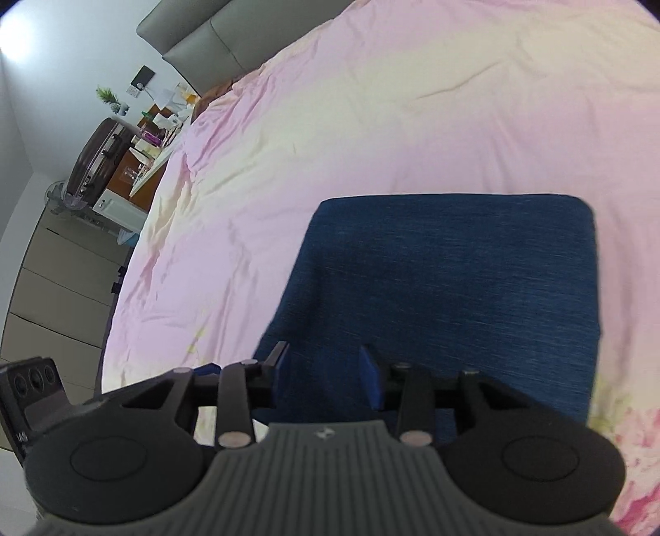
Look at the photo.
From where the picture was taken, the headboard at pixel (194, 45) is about 872 mm away.
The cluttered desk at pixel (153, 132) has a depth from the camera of 1391 mm.
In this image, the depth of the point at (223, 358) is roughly 403 mm.
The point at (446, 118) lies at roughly 323 mm from the camera.
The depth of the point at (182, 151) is 832 mm.
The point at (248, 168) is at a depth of 550 mm.
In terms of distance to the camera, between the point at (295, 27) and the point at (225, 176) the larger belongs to the point at (295, 27).
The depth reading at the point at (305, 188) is 430 mm.
